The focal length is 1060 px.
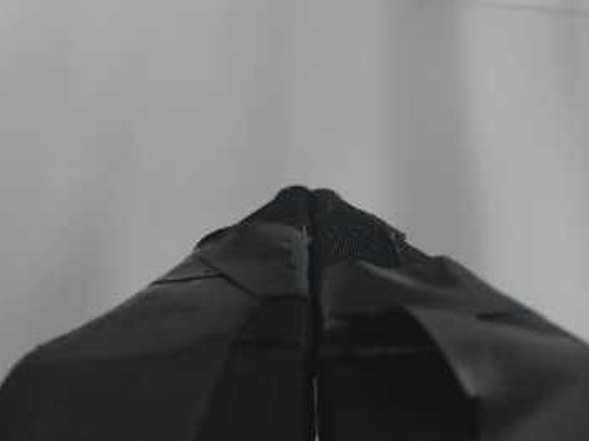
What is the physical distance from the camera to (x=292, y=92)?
0.432m

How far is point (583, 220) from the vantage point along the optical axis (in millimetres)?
398

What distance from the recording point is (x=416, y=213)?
394 mm

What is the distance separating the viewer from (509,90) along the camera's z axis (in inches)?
17.35

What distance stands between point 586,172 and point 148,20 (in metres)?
0.193

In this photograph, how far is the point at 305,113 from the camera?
425mm

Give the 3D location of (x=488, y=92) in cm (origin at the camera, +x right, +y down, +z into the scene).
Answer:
(8.1, -5.4, 44.0)

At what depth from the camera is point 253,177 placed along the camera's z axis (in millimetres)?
401

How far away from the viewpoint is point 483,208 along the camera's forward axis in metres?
0.398

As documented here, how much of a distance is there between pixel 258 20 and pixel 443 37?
81 millimetres

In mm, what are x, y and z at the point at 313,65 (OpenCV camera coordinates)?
(8, -65, 443)

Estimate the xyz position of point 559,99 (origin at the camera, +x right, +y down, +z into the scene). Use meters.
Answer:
(0.111, -0.051, 0.440)

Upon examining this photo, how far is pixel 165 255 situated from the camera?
0.375m

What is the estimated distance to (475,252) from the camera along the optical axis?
0.385 metres

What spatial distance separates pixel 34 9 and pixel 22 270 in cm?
13.7

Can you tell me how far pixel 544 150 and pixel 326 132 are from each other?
8.8cm

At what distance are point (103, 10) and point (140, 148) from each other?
0.270ft

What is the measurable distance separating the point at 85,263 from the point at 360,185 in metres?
0.106
